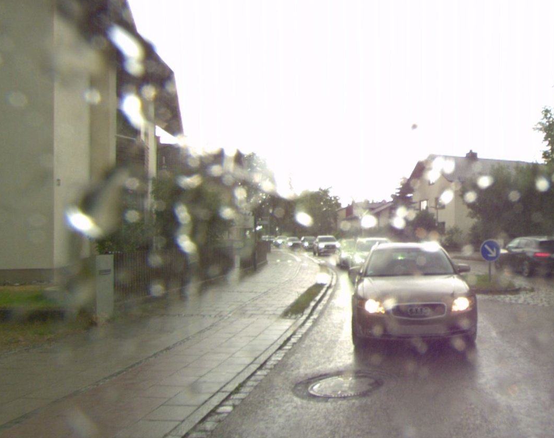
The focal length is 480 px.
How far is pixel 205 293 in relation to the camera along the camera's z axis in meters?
13.5

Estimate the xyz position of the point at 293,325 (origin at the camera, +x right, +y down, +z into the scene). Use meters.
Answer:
(0.41, 1.98, 9.07)

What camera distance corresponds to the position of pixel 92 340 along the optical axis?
8.48 meters

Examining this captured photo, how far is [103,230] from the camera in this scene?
49.8 ft

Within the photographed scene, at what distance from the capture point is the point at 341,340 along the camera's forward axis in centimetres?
767

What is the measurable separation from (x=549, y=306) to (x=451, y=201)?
3836 centimetres

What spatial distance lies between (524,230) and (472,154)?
2699 cm

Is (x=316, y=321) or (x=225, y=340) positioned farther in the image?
(x=316, y=321)

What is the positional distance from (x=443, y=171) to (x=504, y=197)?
1970cm

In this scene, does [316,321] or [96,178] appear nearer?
[316,321]

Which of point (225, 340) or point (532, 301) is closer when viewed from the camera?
point (225, 340)

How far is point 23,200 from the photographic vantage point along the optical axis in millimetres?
13037

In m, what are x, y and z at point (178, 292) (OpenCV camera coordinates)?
(-2.02, 1.72, 12.07)

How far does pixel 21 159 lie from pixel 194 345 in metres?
7.47

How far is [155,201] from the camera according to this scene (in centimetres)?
2039

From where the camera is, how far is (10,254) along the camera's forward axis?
42.5 ft

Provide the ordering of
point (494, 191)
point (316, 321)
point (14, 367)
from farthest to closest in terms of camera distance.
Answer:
1. point (494, 191)
2. point (316, 321)
3. point (14, 367)

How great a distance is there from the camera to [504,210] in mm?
27228

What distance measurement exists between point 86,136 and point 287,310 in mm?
9390

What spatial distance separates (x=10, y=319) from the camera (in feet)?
29.1

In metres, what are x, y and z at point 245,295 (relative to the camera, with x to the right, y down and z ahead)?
(-0.61, 2.00, 13.03)

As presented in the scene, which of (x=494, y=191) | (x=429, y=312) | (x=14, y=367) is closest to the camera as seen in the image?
(x=429, y=312)

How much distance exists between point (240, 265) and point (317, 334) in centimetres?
984
